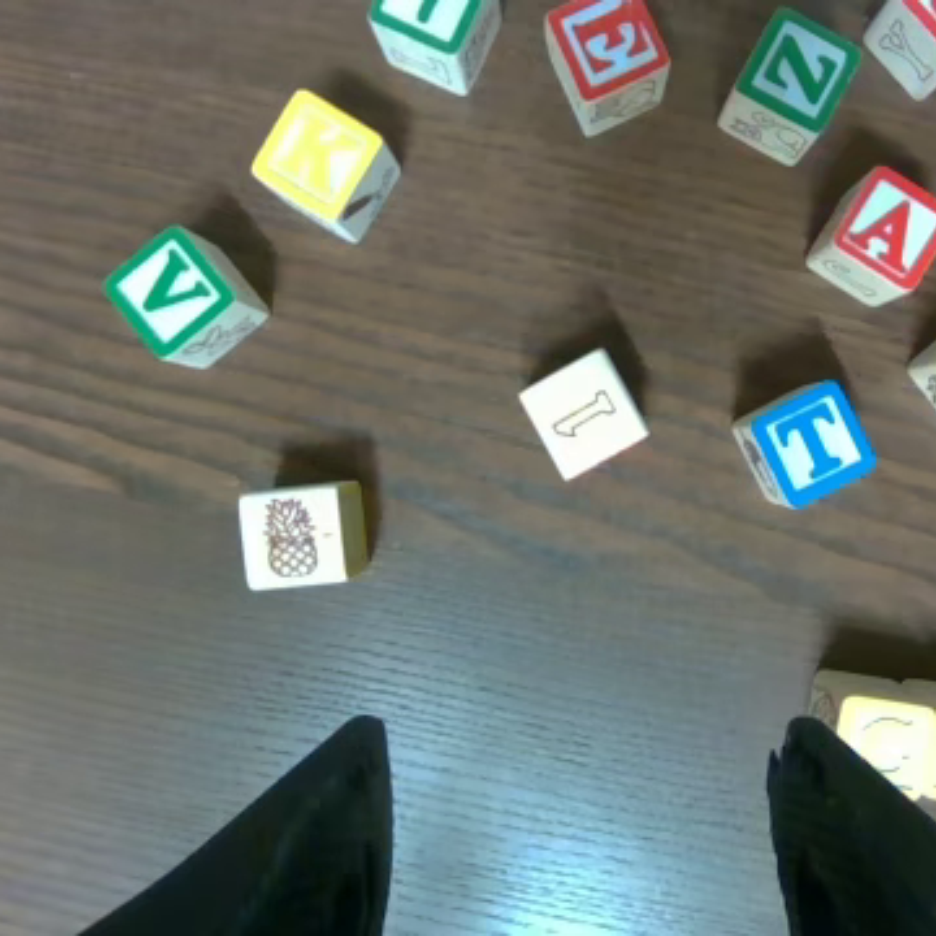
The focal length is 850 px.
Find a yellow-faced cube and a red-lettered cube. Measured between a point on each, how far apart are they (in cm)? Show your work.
Yellow-faced cube: at (323, 165), depth ≈ 25.2 cm
Red-lettered cube: at (885, 235), depth ≈ 25.5 cm
Gap in the image plane ≈ 17.0 cm
Depth gap = 25.5 - 25.2 = 0.3 cm
Straight-line distance = sqrt(gap in the image plane^2 + depth gap^2) = sqrt(17.0^2 + 0.3^2) = 17.0 cm
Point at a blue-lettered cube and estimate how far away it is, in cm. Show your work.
Pixel: (804, 440)
Edges: (755, 472), (855, 422)
Size in the image = sqrt((855 - 755)^2 + (472 - 422)^2) = 112 px
Real size ≈ 3.3 cm
Depth = focal length * real size / size in the image = 850 * 3.3 / 112 = 25.0 cm
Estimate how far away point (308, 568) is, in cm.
25.6
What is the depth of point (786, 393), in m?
0.286
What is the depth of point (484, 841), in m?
0.290
